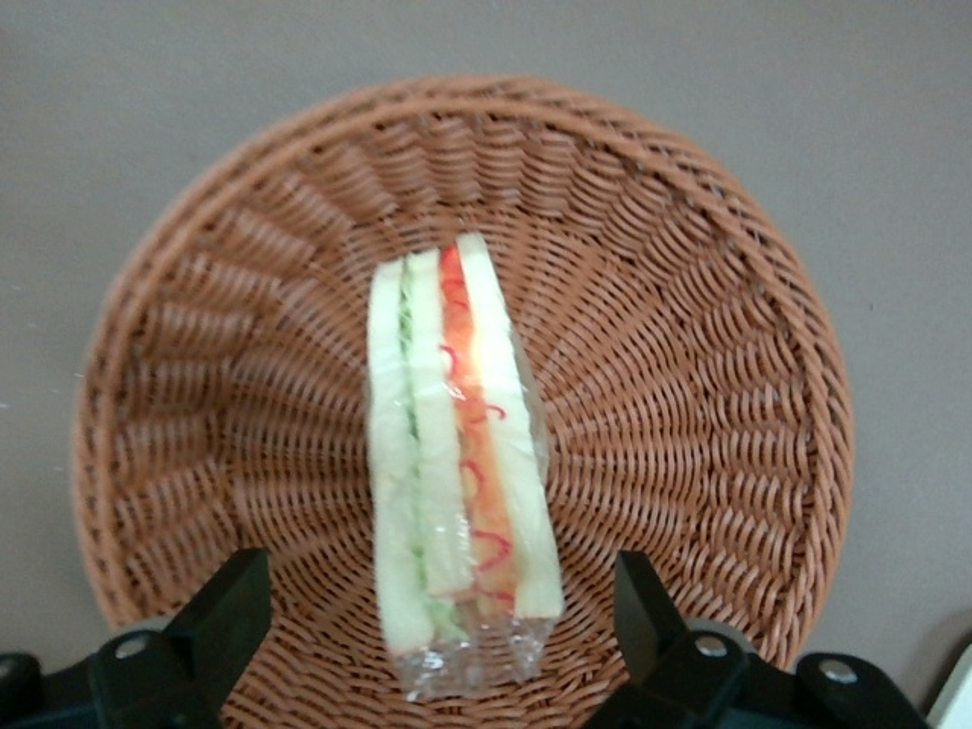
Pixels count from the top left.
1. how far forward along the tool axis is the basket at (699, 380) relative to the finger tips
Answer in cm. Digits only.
10.7
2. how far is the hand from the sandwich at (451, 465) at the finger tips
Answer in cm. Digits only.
2.7
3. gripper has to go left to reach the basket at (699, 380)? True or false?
false
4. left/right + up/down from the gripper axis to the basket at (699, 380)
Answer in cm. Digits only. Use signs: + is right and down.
(10.7, -3.1)
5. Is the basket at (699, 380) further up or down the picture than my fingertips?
up
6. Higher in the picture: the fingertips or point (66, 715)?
the fingertips
